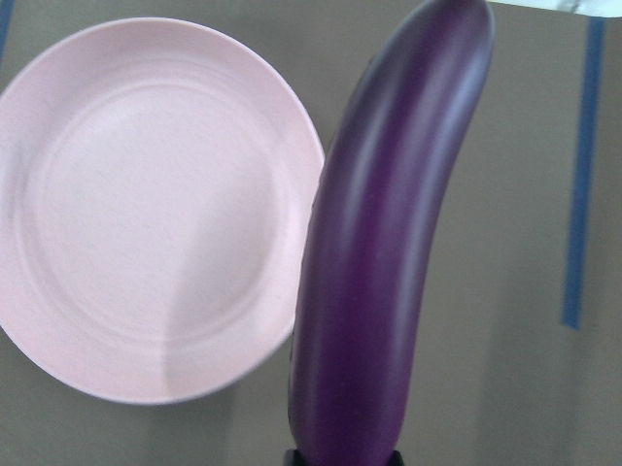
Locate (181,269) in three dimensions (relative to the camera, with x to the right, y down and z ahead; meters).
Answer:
(-0.084, 0.022, 0.293)

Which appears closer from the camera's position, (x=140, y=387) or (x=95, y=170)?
(x=140, y=387)

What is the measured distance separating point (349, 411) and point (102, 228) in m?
0.26

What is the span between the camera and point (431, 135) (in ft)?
0.28

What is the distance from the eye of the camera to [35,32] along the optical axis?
30.6cm

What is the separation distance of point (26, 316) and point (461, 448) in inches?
11.24

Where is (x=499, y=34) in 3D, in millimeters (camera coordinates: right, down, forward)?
(127, -136, 305)

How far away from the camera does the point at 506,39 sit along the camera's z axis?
0.999 feet

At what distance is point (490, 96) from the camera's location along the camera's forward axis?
30.1 cm

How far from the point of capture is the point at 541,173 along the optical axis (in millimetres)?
296

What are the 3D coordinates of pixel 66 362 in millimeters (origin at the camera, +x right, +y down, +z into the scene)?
(-151, 79, 279)

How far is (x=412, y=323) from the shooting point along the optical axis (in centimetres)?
9.4

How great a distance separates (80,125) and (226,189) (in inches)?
4.37

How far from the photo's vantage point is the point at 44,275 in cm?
29.9

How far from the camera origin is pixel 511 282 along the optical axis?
0.953ft

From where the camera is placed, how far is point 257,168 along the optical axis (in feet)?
0.97

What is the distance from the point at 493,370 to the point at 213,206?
0.682ft

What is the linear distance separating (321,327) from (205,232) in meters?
0.22

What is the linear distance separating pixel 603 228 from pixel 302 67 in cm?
22.4
